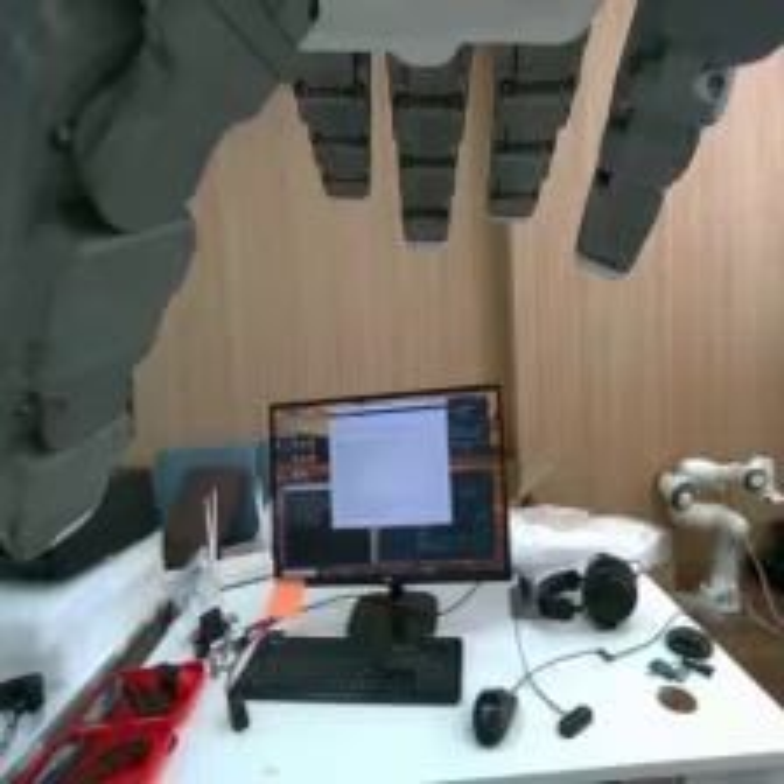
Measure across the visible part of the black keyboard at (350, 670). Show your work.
Actual size ≈ 42.7 cm
Opposite edges: (246, 670), (460, 670)
Size in pixels = 460 − 246 = 214 px
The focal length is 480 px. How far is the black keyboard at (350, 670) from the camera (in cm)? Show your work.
Depth = focal length × actual size / size in pixels = 480 × 42.7 / 214 = 95.8 cm
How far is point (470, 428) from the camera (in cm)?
105.4
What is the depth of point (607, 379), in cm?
251.7
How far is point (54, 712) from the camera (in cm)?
91.0
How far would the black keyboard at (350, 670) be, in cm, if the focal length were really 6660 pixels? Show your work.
Depth = focal length × actual size / size in pixels = 6660 × 42.7 / 214 = 1328.9 cm
